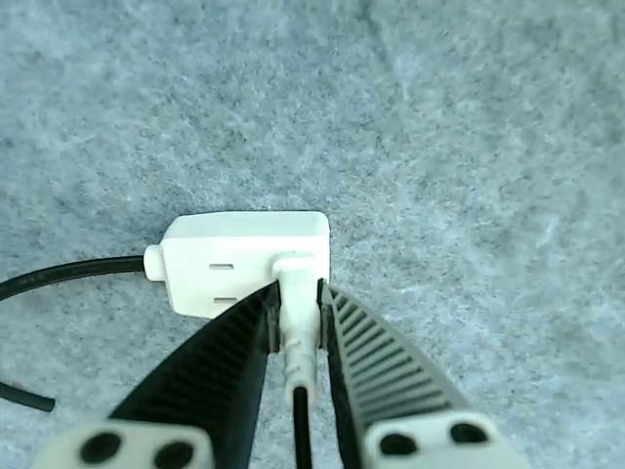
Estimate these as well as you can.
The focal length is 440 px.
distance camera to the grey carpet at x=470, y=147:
9.8 cm
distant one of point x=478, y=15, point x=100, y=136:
point x=100, y=136
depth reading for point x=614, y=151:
9.5 cm
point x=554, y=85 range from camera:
9.0 cm
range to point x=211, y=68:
9.7 cm
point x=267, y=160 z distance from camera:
10.6 cm
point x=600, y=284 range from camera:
11.1 cm
